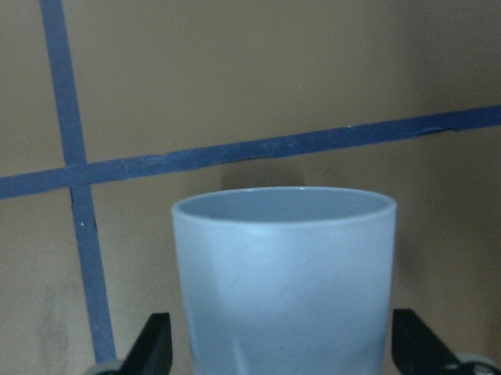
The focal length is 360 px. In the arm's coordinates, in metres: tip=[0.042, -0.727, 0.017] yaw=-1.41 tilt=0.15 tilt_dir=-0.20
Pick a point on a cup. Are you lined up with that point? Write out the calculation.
Cup: at (286, 281)
Going straight down, the gripper lands at: (279, 319)
Error right in the picture: about -0.002 m
Error up in the picture: about 0.026 m
Picture right, in the arm's axes = (cos(yaw), sin(yaw)) = (cos(-1.41), sin(-1.41)) = (0.160, -0.987)
Picture up, in the arm's axes = (-sin(yaw), cos(yaw)) = (0.987, 0.160)
Move = error right * picture right + error up * picture up = -0.002 * (0.160, -0.987) + 0.026 * (0.987, 0.160) = (0.025, 0.006) m
Target = tip + move = (0.042, -0.727) + (0.025, 0.006) = (0.067, -0.721) m
Distance to move = sqrt(0.025^2 + 0.006^2) = 0.026 m
Lined up (within 0.02 m)? 0.026 >= 0.02, so no
